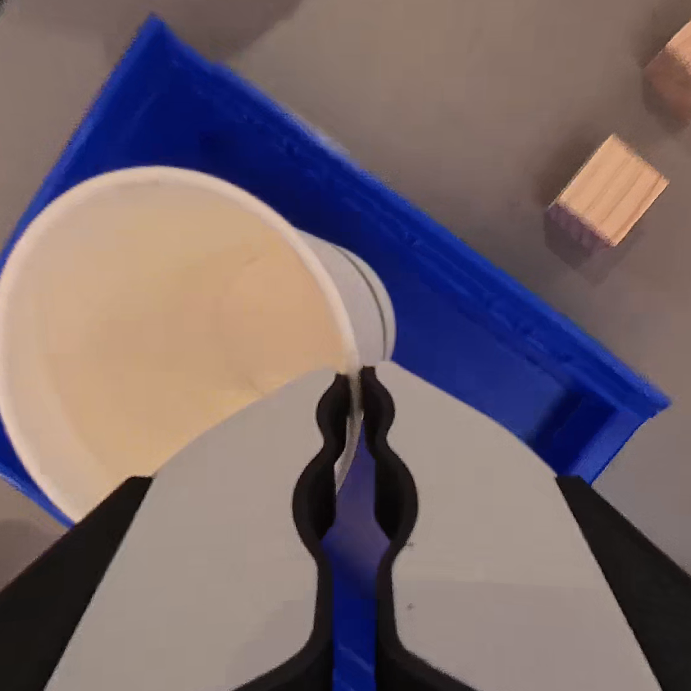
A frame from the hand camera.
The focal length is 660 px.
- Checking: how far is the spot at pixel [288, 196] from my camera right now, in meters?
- 0.399 meters
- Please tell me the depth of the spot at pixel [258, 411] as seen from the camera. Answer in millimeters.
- 109 millimeters
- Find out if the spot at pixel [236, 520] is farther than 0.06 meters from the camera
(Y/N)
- Y
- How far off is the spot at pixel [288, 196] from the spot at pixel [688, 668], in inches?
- 14.2 inches
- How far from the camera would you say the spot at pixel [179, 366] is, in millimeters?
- 178 millimeters
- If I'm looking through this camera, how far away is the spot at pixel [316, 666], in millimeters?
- 67 millimeters
